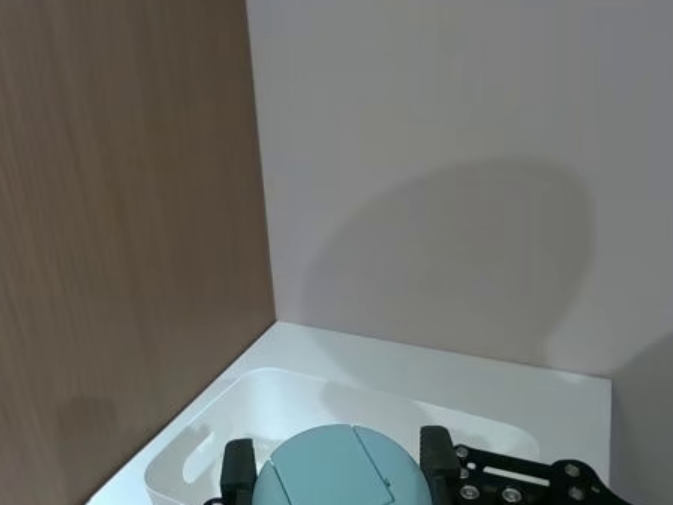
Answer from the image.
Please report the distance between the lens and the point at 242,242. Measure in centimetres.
The distance from the camera to the point at 242,242 is 84.7 cm.
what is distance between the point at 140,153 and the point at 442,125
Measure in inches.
In the real scene, the point at 140,153 and the point at 442,125 are separated by 14.3 in, point to point.
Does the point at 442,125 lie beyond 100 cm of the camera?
No.
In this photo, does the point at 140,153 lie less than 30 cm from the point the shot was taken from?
No.
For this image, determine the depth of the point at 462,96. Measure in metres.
Relative to the camera, the point at 462,96 sits at a depth of 0.715 m.
